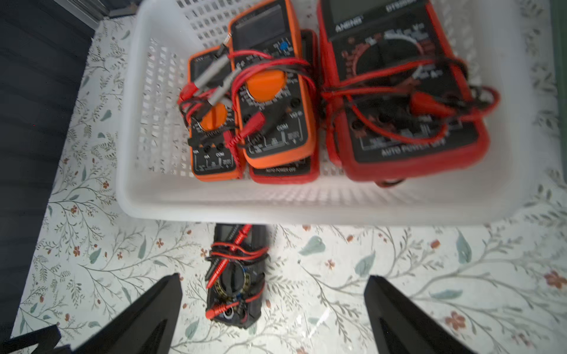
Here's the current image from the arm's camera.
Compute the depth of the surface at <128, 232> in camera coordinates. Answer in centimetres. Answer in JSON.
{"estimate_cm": 34.4}

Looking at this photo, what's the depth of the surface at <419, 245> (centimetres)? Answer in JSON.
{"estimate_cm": 22.2}

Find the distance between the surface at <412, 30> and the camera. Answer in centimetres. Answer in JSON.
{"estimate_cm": 15.7}

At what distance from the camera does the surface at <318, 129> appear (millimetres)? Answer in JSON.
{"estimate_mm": 223}

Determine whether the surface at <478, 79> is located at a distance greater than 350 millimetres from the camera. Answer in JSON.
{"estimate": false}

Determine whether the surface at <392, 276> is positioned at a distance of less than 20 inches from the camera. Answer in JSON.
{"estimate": true}

